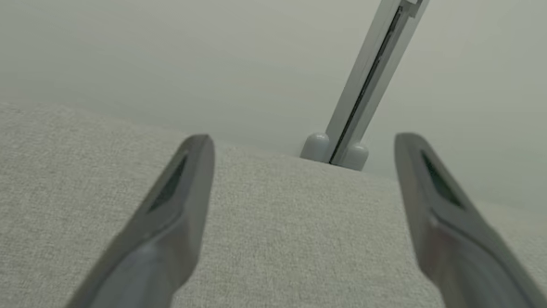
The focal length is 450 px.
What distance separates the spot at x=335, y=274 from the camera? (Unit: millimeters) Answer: Roughly 289 millimeters from the viewpoint.
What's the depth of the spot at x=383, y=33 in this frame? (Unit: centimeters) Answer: Roughly 67.3 centimeters from the viewpoint.
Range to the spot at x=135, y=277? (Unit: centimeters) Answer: The spot at x=135, y=277 sits about 7.1 centimeters away.
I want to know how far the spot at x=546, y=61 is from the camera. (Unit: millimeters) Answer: Depth: 702 millimeters.
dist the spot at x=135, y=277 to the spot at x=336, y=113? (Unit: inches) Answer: Straight line: 27.0 inches.
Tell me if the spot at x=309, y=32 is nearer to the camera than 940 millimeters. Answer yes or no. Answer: yes
